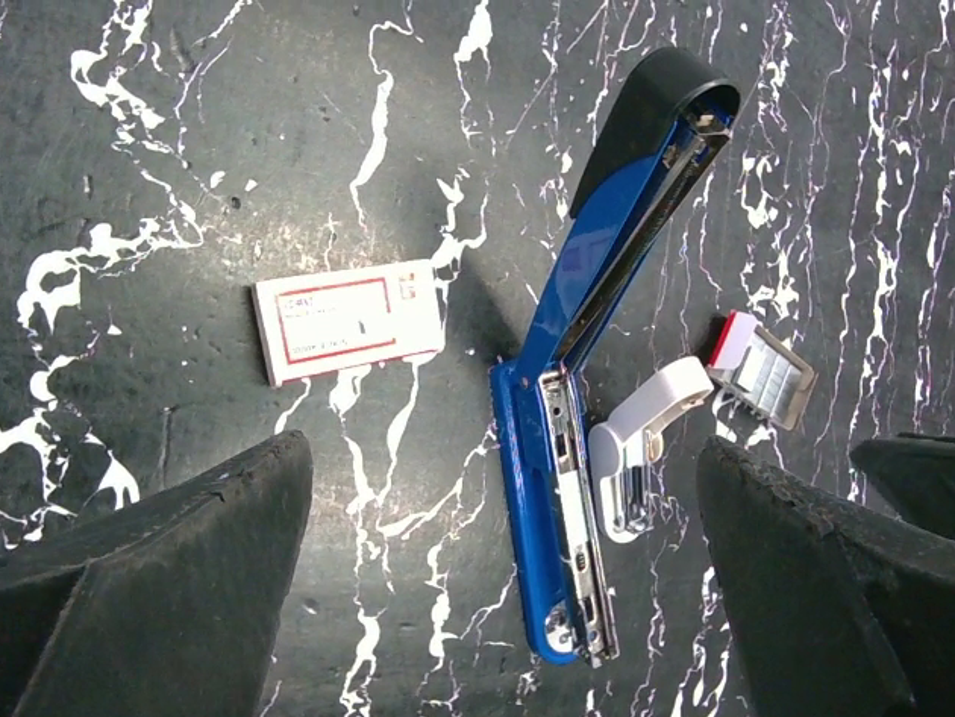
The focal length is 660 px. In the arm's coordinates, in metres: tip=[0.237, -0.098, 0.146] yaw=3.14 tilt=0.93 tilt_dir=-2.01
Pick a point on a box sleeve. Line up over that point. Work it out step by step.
Box sleeve: at (349, 323)
Going straight down, the gripper lands at: (341, 395)
Error right in the picture ≈ -0.001 m
Error up in the picture ≈ 0.029 m
Picture right, in the arm's axes = (cos(yaw), sin(yaw)) = (cos(3.14), sin(3.14)) = (-1.000, 0.002)
Picture up, in the arm's axes = (-sin(yaw), cos(yaw)) = (-0.002, -1.000)
Move = error right * picture right + error up * picture up = -0.001 * (-1.000, 0.002) + 0.029 * (-0.002, -1.000) = (0.001, -0.029) m
New position = tip + move = (0.237, -0.098) + (0.001, -0.029) = (0.238, -0.127) m
Length of the move = sqrt(0.001^2 + (-0.029)^2) = 0.029 m
Lined up already (within 0.02 m)? 0.029 >= 0.02, so no
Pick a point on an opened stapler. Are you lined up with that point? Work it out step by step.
Opened stapler: at (594, 275)
Going straight down, the gripper lands at: (341, 395)
Error right in the picture ≈ 0.066 m
Error up in the picture ≈ 0.045 m
Picture right, in the arm's axes = (cos(yaw), sin(yaw)) = (cos(3.14), sin(3.14)) = (-1.000, 0.002)
Picture up, in the arm's axes = (-sin(yaw), cos(yaw)) = (-0.002, -1.000)
Move = error right * picture right + error up * picture up = 0.066 * (-1.000, 0.002) + 0.045 * (-0.002, -1.000) = (-0.066, -0.045) m
New position = tip + move = (0.237, -0.098) + (-0.066, -0.045) = (0.171, -0.143) m
Length of the move = sqrt((-0.066)^2 + (-0.045)^2) = 0.080 m
Lined up (within 0.02 m)? 0.080 >= 0.02, so no
